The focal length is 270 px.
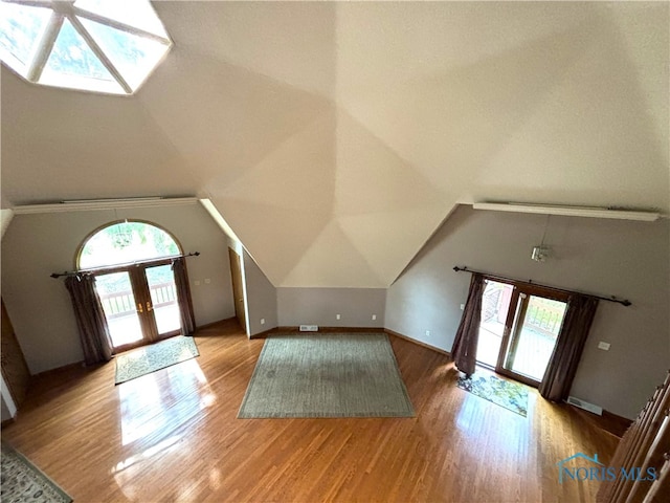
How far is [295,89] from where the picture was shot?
2.24m

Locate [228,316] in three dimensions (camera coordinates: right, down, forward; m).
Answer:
(-2.58, 1.59, 6.63)

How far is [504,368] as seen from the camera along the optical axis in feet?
16.1

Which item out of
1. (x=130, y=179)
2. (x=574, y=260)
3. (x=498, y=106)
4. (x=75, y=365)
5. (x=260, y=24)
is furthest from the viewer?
(x=75, y=365)

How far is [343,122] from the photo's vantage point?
2611mm

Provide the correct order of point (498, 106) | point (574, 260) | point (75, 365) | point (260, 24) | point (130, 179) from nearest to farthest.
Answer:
point (260, 24), point (498, 106), point (130, 179), point (574, 260), point (75, 365)

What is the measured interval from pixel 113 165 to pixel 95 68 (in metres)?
1.08

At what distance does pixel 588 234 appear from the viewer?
147 inches

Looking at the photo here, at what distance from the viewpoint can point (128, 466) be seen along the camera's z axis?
331 cm

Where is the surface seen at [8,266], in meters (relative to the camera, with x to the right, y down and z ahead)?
(-5.00, 0.23, 4.20)

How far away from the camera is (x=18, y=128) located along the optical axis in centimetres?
215

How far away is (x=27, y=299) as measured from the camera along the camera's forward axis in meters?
4.41

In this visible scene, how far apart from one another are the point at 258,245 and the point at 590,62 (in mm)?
4228

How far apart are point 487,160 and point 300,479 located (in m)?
4.12

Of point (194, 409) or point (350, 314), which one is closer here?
point (194, 409)

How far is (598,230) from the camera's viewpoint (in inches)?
144

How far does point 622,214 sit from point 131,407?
22.4 ft

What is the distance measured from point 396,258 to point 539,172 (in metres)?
2.57

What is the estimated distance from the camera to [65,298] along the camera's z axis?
4703mm

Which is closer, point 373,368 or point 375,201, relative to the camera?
point 375,201

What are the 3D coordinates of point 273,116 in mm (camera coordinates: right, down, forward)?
(-561, -1233, 2506)

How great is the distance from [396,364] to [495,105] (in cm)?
450

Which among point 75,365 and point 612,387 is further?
point 75,365
